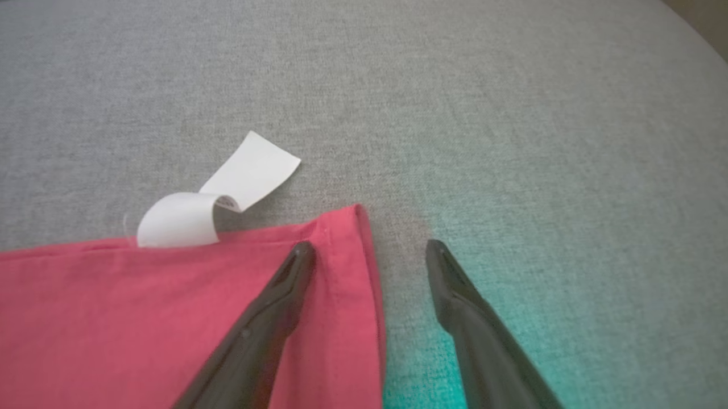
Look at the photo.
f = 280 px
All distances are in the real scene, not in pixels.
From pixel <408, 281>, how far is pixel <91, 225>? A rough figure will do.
Roughly 118 millimeters.
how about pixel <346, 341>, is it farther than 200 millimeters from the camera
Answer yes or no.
No.
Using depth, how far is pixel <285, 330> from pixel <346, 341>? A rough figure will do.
Roughly 20 millimeters.
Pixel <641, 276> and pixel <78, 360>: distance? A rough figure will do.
Roughly 200 millimeters.
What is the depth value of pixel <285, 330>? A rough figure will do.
Roughly 80 millimeters.
